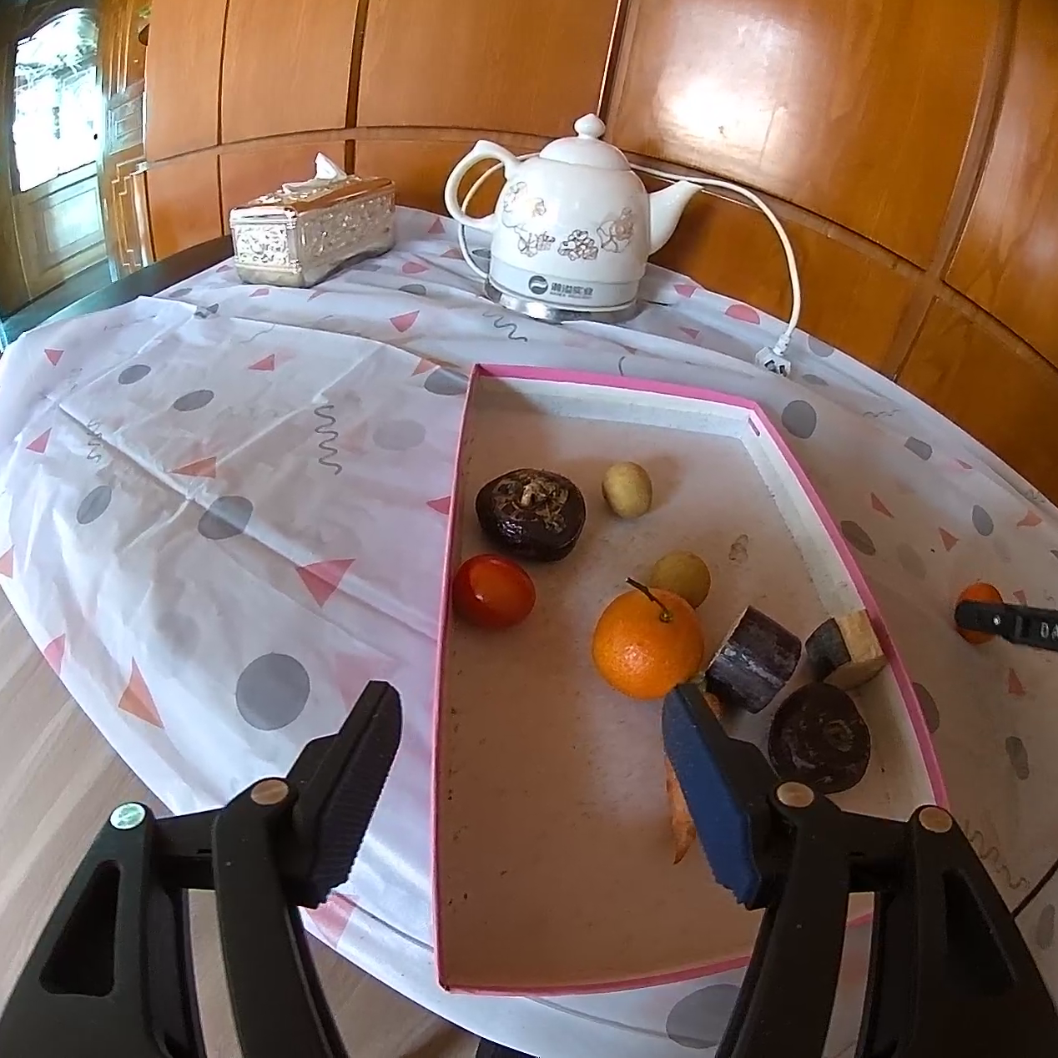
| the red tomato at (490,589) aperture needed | 3.1cm |
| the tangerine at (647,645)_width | 3.9cm |
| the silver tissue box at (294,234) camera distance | 39.5cm |
